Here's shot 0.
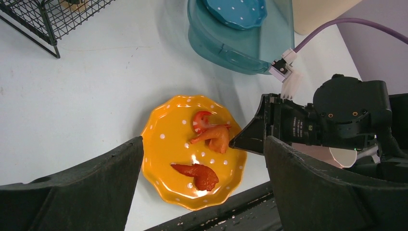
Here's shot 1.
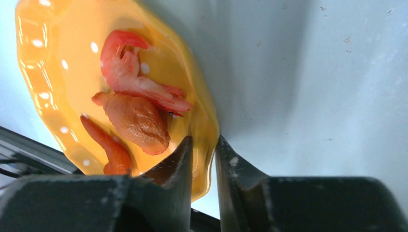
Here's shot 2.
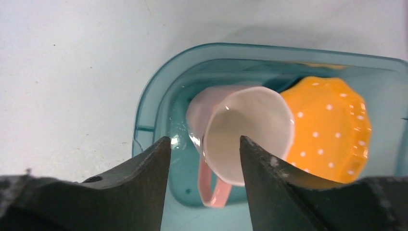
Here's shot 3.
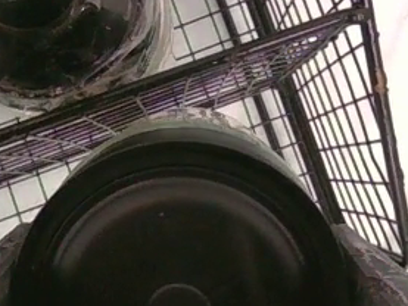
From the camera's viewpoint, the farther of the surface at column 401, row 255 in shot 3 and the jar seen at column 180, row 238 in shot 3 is the surface at column 401, row 255 in shot 3.
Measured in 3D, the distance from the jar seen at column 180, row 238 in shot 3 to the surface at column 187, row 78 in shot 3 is five centimetres.
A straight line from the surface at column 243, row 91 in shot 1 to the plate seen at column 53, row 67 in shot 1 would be sixteen centimetres long.
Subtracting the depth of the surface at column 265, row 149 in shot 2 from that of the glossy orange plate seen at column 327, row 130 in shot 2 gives twelve centimetres.
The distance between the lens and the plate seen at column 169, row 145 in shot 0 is thirty-five centimetres.
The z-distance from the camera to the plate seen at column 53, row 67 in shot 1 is eighteen centimetres.
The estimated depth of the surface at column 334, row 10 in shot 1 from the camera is nine centimetres.
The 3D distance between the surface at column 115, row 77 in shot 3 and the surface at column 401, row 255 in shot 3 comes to ten centimetres.
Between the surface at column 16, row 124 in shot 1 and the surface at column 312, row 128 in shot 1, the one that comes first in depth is the surface at column 312, row 128 in shot 1.
